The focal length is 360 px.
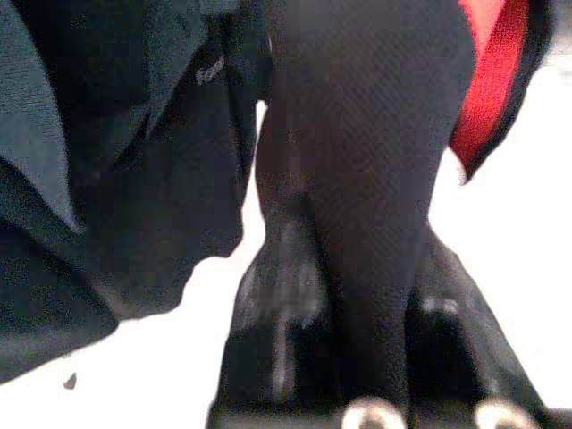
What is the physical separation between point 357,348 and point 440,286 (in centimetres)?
1.7

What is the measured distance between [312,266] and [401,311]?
0.016 m

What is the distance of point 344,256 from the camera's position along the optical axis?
5.9 centimetres

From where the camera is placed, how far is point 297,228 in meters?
0.065

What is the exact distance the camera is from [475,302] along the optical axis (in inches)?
2.22

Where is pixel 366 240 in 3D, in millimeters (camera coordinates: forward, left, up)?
(57, -13, -5)

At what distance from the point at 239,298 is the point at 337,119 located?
0.033 meters

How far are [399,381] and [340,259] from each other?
0.88 inches

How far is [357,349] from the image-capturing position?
0.197 feet

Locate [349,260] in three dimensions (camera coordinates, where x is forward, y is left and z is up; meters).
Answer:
(0.059, -0.010, -0.009)

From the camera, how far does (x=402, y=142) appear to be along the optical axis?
2.20 inches

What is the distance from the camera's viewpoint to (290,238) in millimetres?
63

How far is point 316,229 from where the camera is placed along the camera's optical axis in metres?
0.064

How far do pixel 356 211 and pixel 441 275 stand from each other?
0.057ft

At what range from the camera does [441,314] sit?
55mm

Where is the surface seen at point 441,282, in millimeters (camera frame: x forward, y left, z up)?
(56, -24, -12)

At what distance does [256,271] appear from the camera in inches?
2.37
